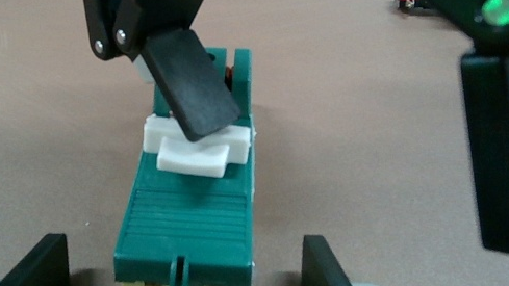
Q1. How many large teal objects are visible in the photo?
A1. One object

Q2. whats the distance to the spot located at (188,225) from the gripper fingers
In cm, please. Digits only.
A2. 4.0

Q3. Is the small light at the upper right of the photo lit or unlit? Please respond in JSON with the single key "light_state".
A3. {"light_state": "lit"}

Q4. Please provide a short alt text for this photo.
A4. A teal plastic device with a white piece on it rests on a plain surface beneath black gripper parts.

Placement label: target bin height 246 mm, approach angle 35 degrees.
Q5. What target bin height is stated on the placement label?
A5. 246 mm

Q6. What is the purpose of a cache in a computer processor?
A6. A cache stores frequently used data close to the processor so that it can be accessed more quickly than from main memory.

